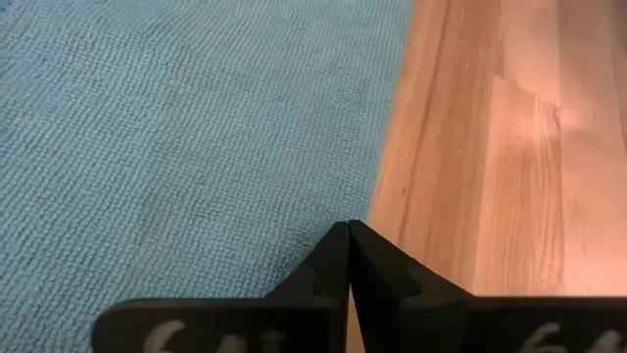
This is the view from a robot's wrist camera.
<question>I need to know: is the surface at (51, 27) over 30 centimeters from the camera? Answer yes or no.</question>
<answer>no</answer>
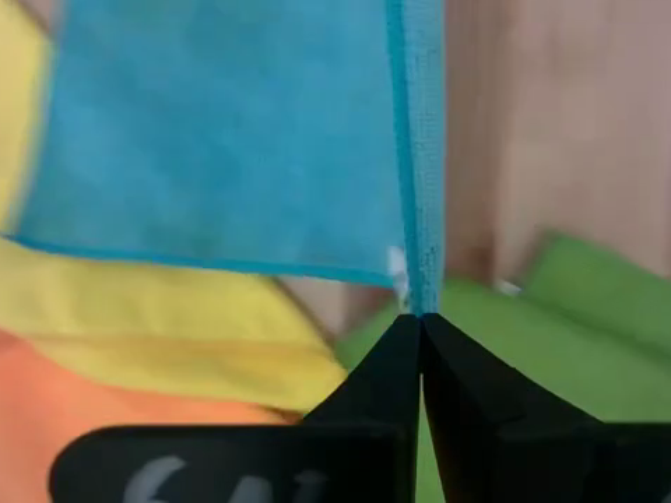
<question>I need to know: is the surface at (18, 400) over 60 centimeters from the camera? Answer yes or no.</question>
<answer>no</answer>
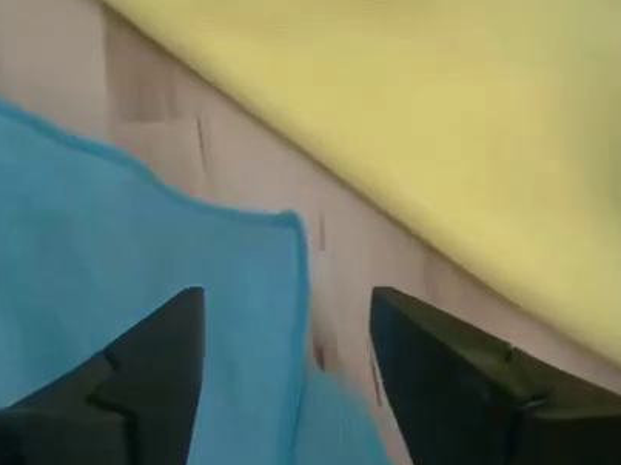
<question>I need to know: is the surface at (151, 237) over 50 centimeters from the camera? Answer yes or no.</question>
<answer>no</answer>
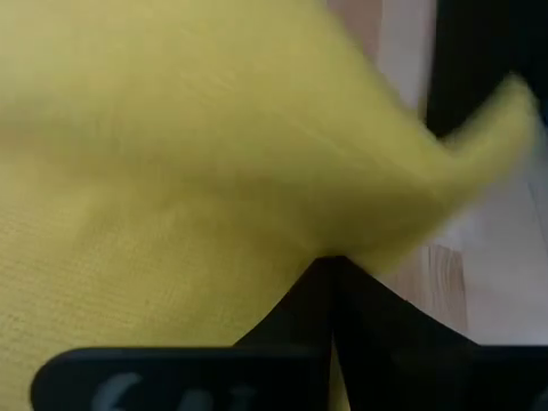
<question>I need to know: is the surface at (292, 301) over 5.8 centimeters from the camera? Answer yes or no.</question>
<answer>yes</answer>
